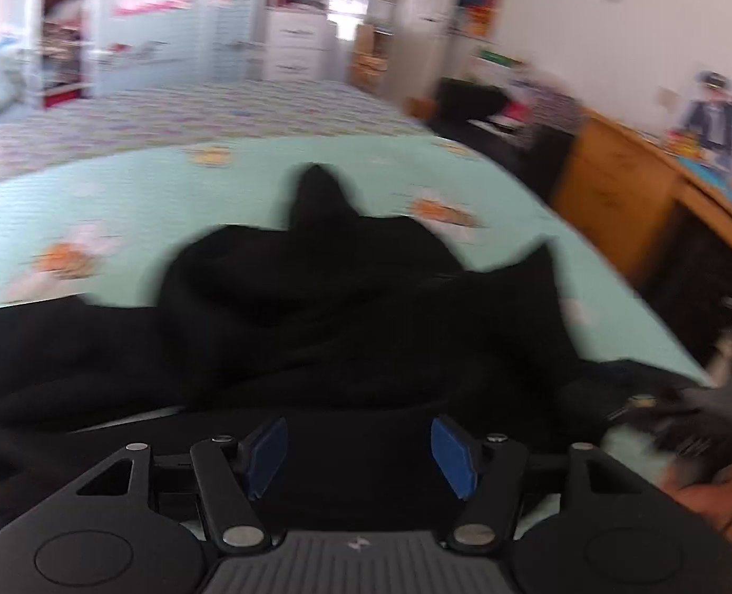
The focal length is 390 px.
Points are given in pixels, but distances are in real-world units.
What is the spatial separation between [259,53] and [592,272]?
203.1 centimetres

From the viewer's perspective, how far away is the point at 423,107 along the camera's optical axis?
1.87 metres

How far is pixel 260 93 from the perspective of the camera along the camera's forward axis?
1.08 metres

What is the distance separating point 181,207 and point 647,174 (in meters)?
1.22

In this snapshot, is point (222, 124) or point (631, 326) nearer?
point (631, 326)

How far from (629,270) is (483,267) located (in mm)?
886

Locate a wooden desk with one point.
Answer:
(643,202)

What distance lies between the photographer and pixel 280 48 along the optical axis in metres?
1.80

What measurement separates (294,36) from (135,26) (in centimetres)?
87.7

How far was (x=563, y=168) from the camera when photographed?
1142mm

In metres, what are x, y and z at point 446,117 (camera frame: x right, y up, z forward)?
(0.344, 0.774, 1.530)

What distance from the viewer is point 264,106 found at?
37.89 inches

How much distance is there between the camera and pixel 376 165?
0.71 m

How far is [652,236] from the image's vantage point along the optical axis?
0.95 m

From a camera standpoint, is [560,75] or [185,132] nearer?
[185,132]

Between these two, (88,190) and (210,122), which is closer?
(88,190)

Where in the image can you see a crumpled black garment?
[311, 307]

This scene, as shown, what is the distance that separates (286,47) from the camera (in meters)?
1.81

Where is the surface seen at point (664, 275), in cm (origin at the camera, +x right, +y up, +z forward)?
(100.3, 9.4, 103.0)
